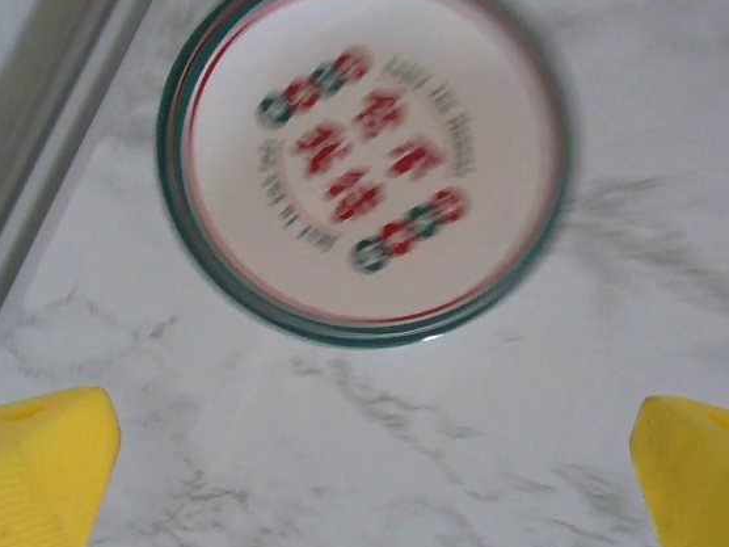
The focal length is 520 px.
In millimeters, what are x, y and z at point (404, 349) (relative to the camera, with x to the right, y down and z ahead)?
(20, 38, 259)

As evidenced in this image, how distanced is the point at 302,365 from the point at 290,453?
0.042m

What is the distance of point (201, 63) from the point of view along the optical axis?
24.0 centimetres

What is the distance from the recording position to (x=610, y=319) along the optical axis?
261mm

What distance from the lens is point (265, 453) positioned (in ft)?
0.828

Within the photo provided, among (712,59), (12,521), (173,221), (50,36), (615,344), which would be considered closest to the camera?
(12,521)

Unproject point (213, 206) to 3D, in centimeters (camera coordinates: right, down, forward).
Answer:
(-6.9, -3.1, 23.4)

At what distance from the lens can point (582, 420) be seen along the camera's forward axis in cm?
25.5

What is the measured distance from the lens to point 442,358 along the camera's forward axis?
25.9cm

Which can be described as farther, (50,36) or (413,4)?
(50,36)

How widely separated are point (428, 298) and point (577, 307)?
0.290 ft

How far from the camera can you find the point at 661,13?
11.19 inches

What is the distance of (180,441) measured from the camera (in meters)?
0.253

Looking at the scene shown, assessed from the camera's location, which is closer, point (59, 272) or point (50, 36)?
point (59, 272)

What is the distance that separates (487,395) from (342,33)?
19.4 centimetres

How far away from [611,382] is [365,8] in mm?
224

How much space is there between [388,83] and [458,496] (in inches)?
8.07

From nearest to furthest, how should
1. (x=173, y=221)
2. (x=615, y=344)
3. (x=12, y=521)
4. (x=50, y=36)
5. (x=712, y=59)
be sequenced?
1. (x=12, y=521)
2. (x=173, y=221)
3. (x=615, y=344)
4. (x=712, y=59)
5. (x=50, y=36)

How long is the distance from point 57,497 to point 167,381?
183 mm

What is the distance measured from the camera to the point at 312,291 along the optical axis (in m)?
0.233

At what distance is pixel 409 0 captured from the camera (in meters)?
0.247

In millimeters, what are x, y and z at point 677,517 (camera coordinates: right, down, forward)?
(51, 40, 83)

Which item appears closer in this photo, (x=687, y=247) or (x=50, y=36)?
(x=687, y=247)
